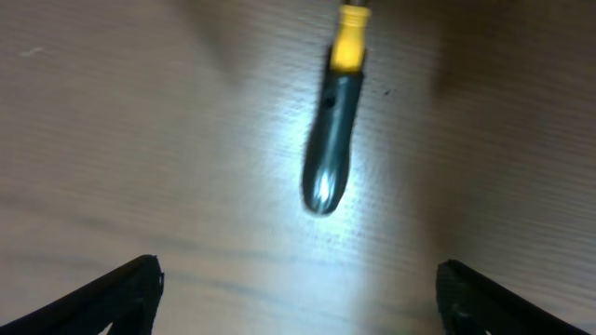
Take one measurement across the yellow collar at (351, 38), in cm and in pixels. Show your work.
Physical size ≈ 1.1 cm
Edges: (336, 36), (363, 40)
Size in pixels = √((363 - 336)² + (40 - 36)²) = 27 px
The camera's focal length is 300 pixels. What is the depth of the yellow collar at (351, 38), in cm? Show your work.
Distance from the camera = focal length · physical size / size in pixels = 300 · 1.1 / 27 = 12.2 cm
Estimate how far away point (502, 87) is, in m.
0.133
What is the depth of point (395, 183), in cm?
16.5
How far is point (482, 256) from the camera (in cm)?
19.0
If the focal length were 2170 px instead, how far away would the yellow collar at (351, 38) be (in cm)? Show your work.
Distance from the camera = focal length · physical size / size in pixels = 2170 · 1.1 / 27 = 88.4 cm
